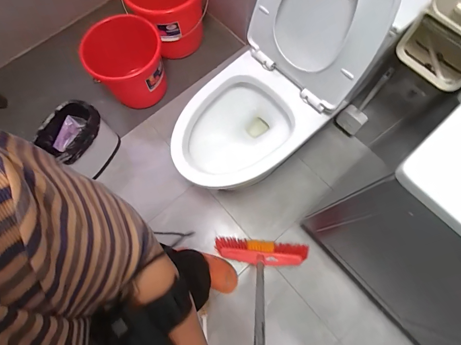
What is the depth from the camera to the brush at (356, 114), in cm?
107.6
